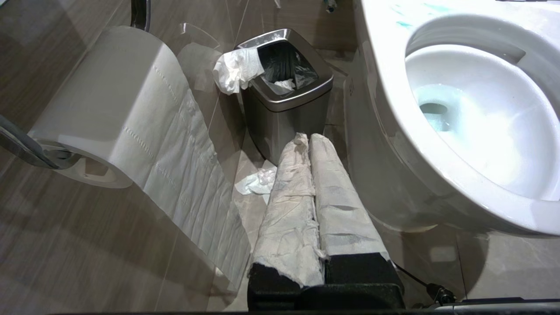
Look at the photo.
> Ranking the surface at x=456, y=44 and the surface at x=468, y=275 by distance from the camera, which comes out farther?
The surface at x=468, y=275.
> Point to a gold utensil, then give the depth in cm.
I can't answer that: there isn't a gold utensil in the photo.
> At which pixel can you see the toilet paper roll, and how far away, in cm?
x=105, y=110, 17.0 cm
